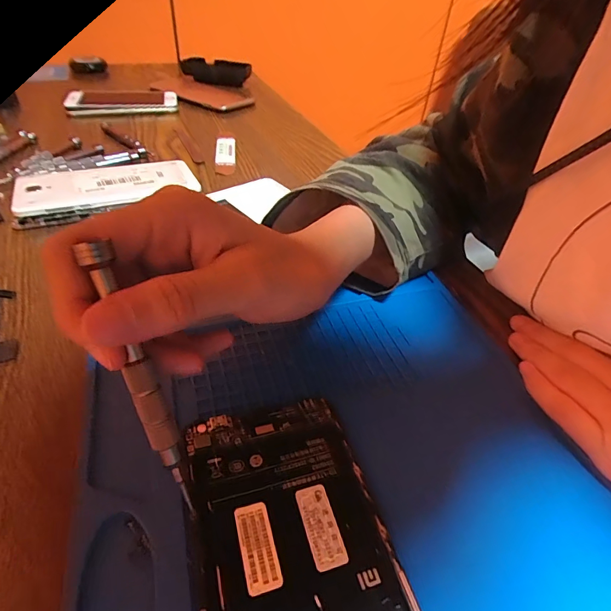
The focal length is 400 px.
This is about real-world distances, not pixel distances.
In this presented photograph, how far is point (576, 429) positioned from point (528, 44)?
19.2 cm

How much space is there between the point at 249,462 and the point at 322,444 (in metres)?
0.03

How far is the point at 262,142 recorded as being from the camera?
0.48 metres

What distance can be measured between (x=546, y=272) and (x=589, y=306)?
0.102 feet

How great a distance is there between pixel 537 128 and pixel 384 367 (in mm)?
161

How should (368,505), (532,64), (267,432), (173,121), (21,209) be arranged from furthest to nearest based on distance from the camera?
(173,121), (21,209), (532,64), (267,432), (368,505)

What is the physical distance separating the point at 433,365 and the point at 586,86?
0.495 feet

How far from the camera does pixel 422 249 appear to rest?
0.27 m

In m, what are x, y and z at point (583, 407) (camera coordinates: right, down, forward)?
(0.133, 0.048, 0.190)

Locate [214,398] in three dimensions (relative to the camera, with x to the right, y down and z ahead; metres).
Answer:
(-0.046, 0.047, 0.201)

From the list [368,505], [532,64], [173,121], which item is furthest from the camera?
[173,121]

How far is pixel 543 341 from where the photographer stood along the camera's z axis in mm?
229

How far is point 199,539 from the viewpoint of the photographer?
150mm

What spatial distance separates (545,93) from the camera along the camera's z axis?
0.21m

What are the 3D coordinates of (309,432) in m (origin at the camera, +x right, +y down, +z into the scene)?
(0.002, 0.060, 0.187)

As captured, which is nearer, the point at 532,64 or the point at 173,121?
the point at 532,64

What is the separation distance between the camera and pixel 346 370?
22.4 centimetres

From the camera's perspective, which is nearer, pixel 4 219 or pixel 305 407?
pixel 305 407

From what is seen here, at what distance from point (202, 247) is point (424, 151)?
21.5 centimetres

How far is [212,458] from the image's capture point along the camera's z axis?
6.87 inches

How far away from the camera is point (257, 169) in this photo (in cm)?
41.7

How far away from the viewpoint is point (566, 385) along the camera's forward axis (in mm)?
199

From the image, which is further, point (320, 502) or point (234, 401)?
point (234, 401)
